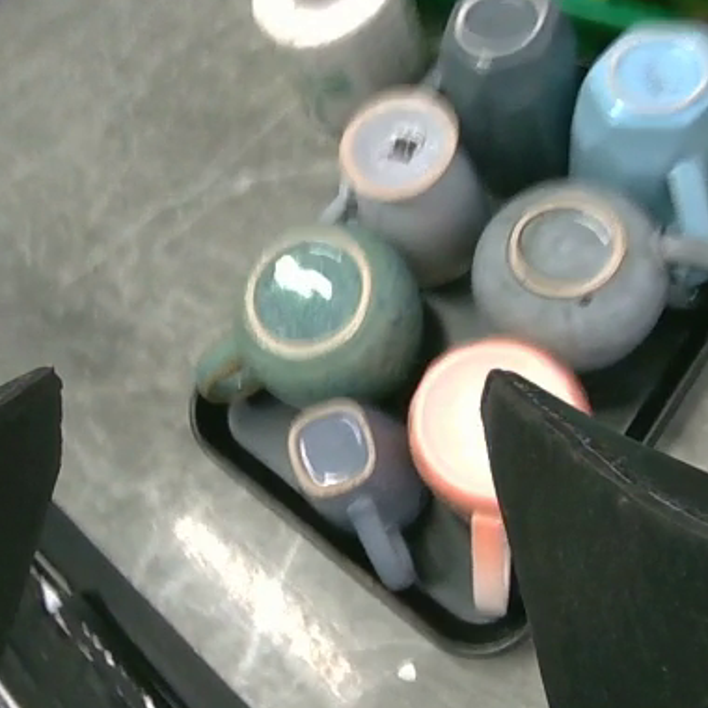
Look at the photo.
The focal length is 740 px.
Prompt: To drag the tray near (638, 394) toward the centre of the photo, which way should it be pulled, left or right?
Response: left

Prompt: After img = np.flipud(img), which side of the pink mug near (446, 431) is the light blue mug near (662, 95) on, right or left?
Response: right

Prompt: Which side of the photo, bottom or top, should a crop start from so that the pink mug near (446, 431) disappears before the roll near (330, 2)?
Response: bottom

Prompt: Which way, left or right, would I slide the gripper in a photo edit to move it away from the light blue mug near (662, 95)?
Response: left

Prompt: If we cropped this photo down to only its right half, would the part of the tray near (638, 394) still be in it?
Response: yes

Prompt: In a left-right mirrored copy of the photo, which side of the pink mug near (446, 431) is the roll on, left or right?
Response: right

